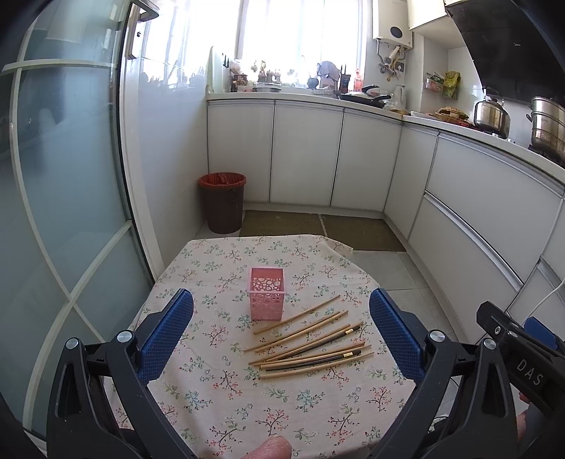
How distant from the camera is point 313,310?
0.49 metres

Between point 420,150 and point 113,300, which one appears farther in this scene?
point 420,150

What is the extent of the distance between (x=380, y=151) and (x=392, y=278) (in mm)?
773

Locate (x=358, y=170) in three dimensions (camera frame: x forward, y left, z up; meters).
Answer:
(1.278, -0.477, 0.380)

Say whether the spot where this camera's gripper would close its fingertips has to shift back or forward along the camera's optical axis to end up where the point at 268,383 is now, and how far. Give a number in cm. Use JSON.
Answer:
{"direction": "forward", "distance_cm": 19.5}

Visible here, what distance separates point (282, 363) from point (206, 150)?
1.22 meters

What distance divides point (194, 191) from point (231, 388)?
1.00 metres

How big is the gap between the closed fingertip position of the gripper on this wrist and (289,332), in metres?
0.35

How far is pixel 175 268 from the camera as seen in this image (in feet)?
1.86

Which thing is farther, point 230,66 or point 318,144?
point 230,66

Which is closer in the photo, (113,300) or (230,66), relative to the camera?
(113,300)

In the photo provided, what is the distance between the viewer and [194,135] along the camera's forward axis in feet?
3.23

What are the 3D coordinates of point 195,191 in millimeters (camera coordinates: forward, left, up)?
(1112, 474, 216)

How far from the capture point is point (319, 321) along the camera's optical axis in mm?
453

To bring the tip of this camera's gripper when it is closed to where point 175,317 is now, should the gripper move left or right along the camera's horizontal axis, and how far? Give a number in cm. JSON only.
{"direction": "left", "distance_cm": 5.2}

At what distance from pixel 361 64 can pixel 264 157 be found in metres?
1.24

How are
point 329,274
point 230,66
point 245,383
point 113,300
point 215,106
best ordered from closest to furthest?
1. point 245,383
2. point 113,300
3. point 329,274
4. point 215,106
5. point 230,66

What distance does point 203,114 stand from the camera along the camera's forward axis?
3.419 feet

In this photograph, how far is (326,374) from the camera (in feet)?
1.13

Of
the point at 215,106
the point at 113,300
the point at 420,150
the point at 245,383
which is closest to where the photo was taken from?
the point at 245,383

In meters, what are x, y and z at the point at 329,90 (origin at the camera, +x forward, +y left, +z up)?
(1.375, -0.355, 1.064)

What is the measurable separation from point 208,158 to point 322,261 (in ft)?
3.25

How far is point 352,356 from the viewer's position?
0.38 meters

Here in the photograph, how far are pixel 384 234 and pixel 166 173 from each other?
50.44 inches

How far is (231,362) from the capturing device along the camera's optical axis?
1.167 ft

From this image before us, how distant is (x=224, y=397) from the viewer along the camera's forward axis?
11.36 inches

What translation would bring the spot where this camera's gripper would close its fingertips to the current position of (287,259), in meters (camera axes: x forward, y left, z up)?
(0.509, -0.016, -0.049)
